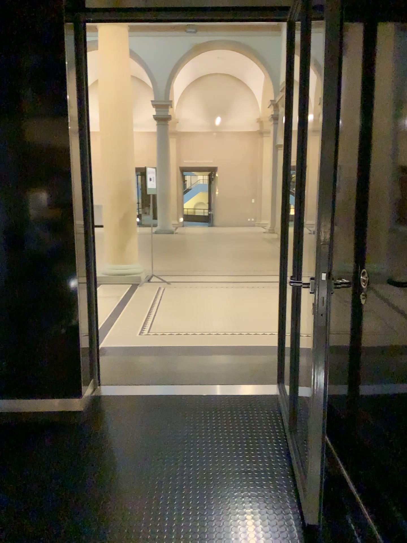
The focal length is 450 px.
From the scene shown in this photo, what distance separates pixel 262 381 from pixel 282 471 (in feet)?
3.43

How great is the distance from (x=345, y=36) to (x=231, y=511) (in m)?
2.24

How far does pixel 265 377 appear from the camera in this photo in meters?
3.46

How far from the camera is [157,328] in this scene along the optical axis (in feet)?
15.1

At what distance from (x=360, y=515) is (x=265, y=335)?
2.41 metres

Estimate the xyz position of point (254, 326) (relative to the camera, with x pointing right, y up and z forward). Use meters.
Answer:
(0.53, -0.62, 4.60)

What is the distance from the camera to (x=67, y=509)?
211 cm

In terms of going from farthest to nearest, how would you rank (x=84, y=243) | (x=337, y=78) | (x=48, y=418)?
(x=84, y=243)
(x=48, y=418)
(x=337, y=78)

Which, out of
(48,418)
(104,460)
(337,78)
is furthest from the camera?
(48,418)

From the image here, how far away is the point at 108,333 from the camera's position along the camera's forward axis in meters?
4.47

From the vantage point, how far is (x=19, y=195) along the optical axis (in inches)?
109

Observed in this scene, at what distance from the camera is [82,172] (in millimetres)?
3076

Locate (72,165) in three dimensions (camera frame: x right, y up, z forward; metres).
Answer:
(-0.86, 0.66, 2.97)

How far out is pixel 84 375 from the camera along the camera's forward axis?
297 cm

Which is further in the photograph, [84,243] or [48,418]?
[84,243]

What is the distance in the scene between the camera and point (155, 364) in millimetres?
3746

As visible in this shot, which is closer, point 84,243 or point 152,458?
point 152,458

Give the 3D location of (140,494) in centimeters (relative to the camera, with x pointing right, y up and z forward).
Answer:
(-31, -112, 221)

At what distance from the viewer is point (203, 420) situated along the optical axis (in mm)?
2855

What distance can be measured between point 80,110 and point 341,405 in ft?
8.20

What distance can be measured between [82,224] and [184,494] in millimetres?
1829

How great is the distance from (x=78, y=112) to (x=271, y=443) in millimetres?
2398

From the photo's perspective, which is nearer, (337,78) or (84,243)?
(337,78)
